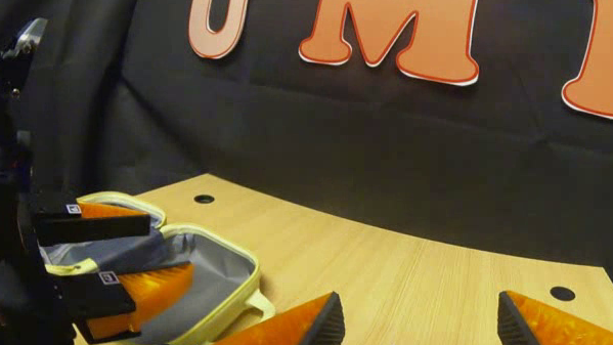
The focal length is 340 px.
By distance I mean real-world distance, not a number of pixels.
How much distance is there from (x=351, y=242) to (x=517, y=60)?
1.692 ft

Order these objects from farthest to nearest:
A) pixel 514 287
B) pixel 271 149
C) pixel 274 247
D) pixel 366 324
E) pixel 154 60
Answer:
pixel 154 60 > pixel 271 149 > pixel 274 247 > pixel 514 287 > pixel 366 324

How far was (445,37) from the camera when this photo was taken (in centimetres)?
48.8

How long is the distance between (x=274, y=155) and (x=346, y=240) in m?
0.283

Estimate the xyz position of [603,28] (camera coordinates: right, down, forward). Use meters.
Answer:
(0.476, -0.284, 0.334)

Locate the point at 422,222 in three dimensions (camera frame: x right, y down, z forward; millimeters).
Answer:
(241, 124, 665)

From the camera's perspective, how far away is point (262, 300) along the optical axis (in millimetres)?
439

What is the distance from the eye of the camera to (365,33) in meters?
0.565

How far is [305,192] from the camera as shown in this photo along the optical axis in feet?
2.623

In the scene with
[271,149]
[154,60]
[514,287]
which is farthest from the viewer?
[154,60]

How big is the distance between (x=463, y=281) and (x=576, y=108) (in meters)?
0.412

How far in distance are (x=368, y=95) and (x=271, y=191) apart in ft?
1.290

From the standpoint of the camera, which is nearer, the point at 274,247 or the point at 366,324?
the point at 366,324

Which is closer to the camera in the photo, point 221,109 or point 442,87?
point 442,87

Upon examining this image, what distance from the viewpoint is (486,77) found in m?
0.478

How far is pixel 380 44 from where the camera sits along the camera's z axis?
0.556 m

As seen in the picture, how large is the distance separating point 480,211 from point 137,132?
1.076 meters

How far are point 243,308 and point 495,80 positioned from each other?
574mm

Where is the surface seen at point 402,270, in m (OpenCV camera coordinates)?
(0.167, 0.209, 0.571)

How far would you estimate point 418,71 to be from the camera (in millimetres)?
535

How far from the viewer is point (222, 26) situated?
0.754 m

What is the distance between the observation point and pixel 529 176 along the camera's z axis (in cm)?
49.9

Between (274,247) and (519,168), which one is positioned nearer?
(519,168)
